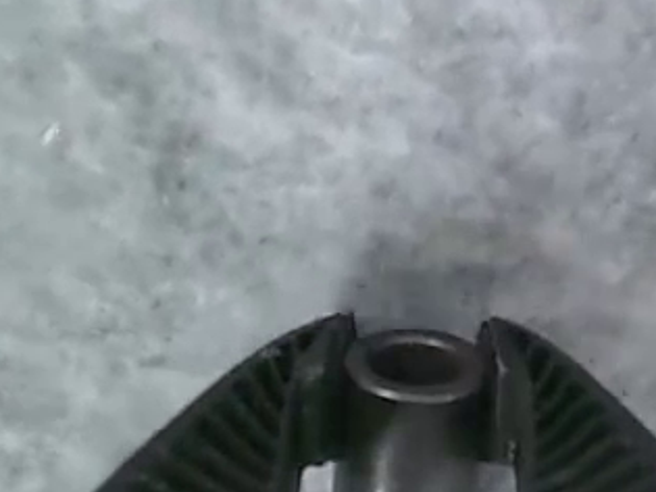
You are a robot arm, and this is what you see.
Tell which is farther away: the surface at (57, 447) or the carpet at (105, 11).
the surface at (57, 447)
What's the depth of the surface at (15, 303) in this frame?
13.8 cm
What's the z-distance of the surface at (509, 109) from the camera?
11.5 cm
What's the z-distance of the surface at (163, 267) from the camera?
13.2 cm
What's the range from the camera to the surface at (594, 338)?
12.5 cm
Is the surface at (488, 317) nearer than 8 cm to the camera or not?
no
